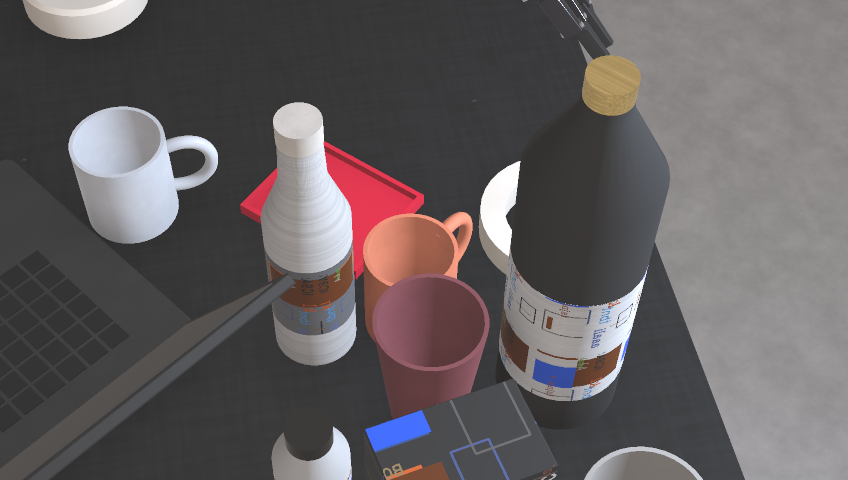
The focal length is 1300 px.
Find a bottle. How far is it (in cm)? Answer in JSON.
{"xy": [309, 243], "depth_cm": 83.5}
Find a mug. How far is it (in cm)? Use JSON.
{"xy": [141, 190], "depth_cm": 97.0}
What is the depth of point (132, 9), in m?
1.150
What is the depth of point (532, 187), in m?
0.747
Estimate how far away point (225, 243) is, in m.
1.015
